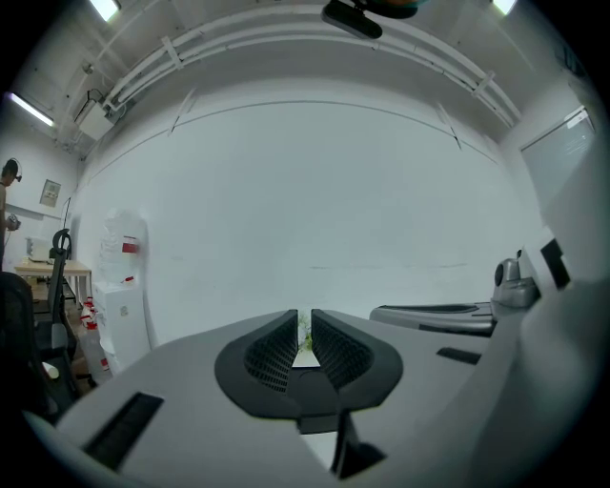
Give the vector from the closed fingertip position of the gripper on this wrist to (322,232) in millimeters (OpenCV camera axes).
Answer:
(75, -102, 521)

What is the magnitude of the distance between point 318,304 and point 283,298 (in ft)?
0.51

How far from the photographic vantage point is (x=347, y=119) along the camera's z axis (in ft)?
2.29

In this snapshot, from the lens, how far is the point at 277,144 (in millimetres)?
685

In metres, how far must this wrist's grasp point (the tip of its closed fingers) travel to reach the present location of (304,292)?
0.52

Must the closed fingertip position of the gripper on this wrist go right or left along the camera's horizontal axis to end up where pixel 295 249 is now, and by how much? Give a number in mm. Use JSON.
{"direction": "left", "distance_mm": 42}

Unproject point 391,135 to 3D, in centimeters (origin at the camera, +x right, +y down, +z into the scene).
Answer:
(53.7, -66.1, 68.1)

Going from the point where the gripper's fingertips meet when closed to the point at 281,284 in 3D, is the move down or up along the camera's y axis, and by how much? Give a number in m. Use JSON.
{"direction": "down", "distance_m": 0.128}

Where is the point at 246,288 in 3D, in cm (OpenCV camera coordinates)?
(-26.0, 20.5, 61.0)

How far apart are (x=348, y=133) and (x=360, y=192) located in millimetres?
379

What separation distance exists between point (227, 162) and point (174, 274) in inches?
27.07

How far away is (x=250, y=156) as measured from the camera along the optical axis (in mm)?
681

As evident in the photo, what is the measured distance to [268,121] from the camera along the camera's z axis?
2.317 feet

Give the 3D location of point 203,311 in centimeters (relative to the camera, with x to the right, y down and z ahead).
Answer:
(-50.7, 34.6, 60.2)

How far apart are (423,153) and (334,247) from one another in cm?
86.1

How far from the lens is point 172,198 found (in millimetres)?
671

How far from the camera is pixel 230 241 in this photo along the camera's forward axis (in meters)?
0.64

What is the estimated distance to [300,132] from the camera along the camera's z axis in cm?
69.0

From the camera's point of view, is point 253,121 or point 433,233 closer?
point 433,233

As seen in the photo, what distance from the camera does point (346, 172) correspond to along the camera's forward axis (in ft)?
2.16

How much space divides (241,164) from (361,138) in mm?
683

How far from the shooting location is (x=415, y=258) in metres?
0.61

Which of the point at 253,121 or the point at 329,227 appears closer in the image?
the point at 329,227

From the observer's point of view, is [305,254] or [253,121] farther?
[253,121]

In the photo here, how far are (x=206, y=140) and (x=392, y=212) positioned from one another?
3.885 feet
